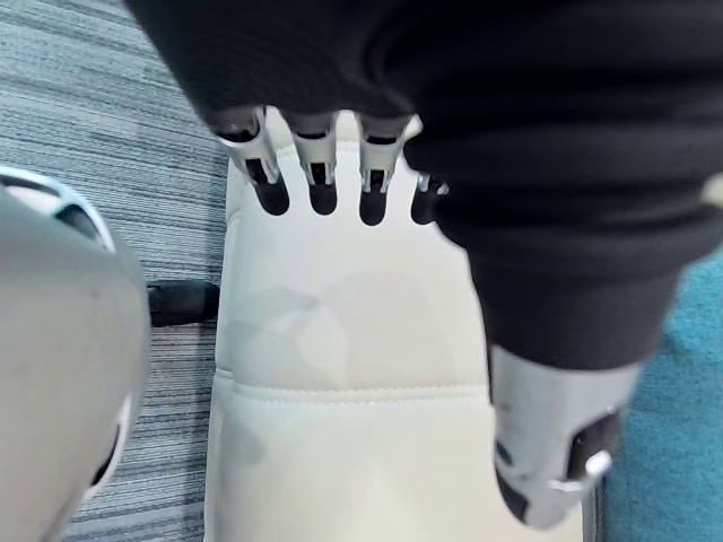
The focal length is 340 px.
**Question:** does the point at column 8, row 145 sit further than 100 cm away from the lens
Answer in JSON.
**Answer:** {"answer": false}

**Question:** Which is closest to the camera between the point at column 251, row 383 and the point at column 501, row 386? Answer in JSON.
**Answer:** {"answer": "point at column 501, row 386"}

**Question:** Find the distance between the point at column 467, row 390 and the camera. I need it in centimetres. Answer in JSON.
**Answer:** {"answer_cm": 24.9}

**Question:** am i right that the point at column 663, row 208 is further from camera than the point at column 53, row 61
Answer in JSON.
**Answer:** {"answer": false}

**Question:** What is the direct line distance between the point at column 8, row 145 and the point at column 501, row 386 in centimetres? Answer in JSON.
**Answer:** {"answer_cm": 73.2}

